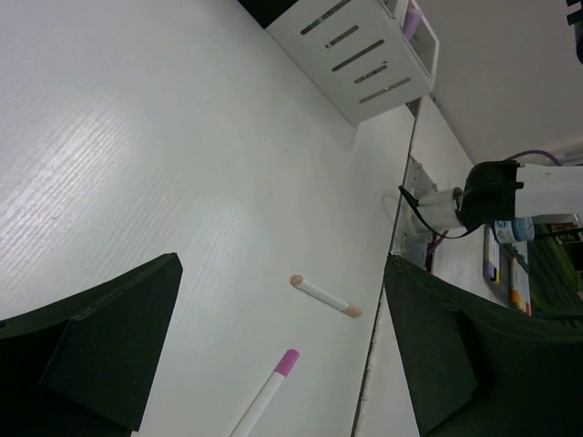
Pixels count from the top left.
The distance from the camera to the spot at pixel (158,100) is 33 cm.
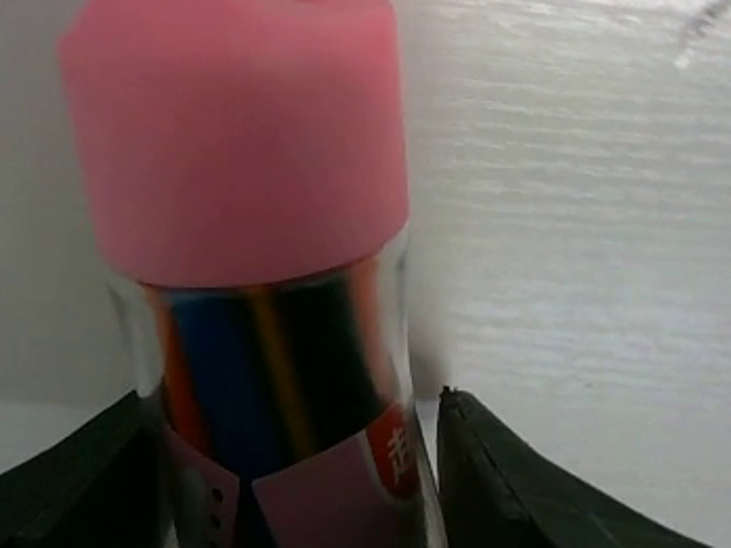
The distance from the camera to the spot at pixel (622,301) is 15 cm.
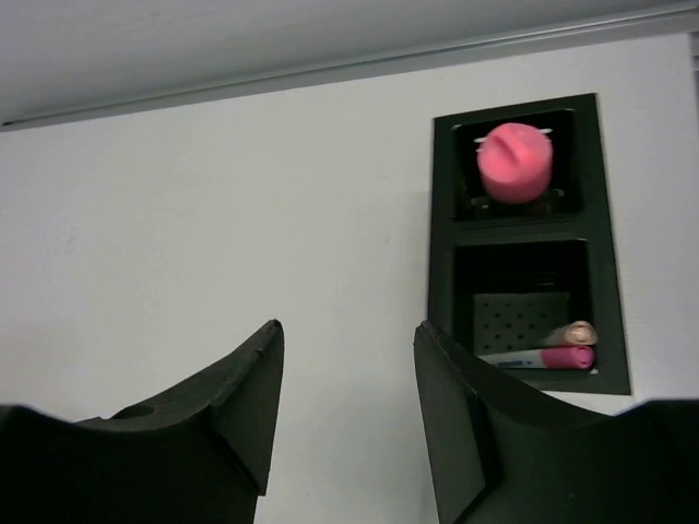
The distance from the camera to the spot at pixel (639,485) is 4 cm.
